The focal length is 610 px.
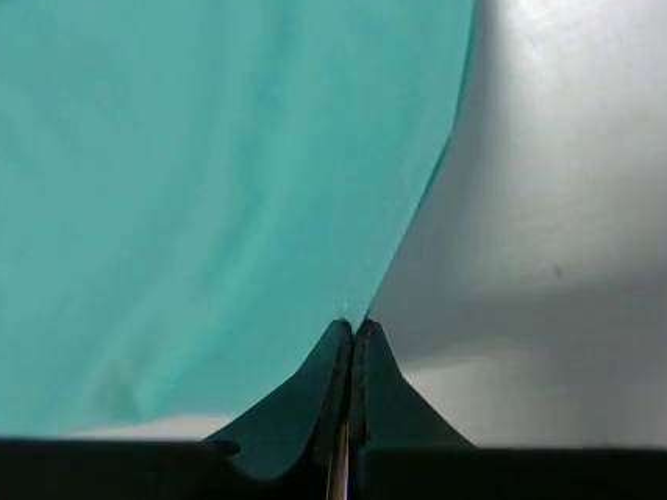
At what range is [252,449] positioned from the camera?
7.3cm

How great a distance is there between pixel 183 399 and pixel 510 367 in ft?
0.443

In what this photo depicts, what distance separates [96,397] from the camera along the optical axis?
271mm

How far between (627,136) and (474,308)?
0.073 metres

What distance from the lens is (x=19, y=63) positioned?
0.787ft

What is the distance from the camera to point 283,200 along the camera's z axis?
0.219 meters

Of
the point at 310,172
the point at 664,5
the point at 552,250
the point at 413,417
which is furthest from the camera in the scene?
the point at 310,172

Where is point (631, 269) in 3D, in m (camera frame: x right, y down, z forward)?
(0.093, 0.006, 0.184)

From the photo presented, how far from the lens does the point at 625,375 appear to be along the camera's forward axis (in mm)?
193

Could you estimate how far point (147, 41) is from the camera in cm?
22.0

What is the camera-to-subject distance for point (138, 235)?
24.2 centimetres

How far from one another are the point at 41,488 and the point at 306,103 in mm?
185

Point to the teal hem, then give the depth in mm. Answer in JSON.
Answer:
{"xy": [164, 149], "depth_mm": 228}

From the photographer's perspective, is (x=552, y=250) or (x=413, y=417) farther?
(x=552, y=250)

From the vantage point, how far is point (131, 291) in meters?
0.250

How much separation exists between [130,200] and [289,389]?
16.2 centimetres

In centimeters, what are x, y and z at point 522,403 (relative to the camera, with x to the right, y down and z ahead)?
(6.6, 5.4, 20.9)
